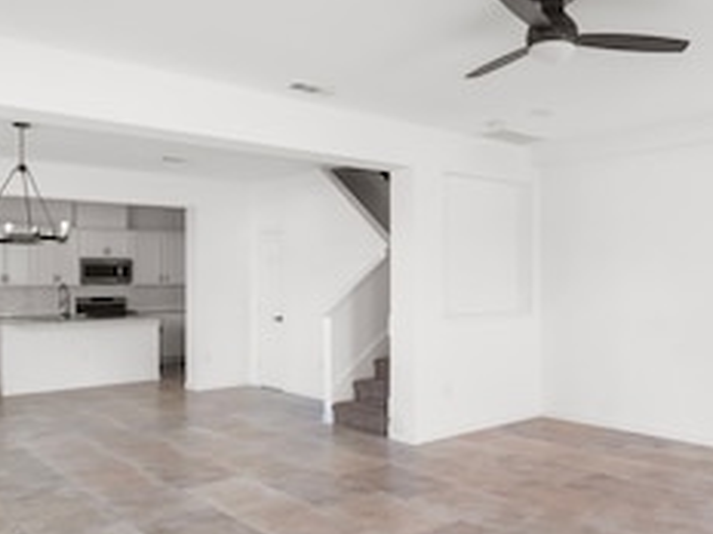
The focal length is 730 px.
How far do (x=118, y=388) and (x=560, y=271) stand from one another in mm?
6184

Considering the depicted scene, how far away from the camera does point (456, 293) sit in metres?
6.72

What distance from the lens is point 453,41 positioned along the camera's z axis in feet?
13.2

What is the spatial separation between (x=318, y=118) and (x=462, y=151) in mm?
1614

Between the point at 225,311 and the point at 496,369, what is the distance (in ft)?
14.6

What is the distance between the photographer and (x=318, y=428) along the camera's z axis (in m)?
7.30

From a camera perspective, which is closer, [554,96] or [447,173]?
[554,96]

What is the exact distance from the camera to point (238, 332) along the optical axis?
404 inches

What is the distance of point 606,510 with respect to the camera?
4.30m

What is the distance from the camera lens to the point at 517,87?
193 inches

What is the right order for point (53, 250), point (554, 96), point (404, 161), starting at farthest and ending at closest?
point (53, 250)
point (404, 161)
point (554, 96)

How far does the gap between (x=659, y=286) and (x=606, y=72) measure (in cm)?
244

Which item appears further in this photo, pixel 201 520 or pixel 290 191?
pixel 290 191

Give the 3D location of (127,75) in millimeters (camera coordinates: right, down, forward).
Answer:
(-1287, -1166, 4830)

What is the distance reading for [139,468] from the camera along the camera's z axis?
6.05 metres

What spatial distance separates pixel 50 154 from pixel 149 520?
513cm

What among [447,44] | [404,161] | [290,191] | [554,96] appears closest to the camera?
[447,44]

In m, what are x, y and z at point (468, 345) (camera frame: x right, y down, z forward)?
(1.13, 0.73, 6.77)

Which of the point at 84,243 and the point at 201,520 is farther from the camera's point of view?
the point at 84,243

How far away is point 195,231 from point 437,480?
6.00m

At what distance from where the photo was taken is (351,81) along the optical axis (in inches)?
197

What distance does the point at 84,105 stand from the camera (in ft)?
15.3

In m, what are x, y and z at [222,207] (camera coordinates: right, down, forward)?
(-1.57, -0.79, 10.24)
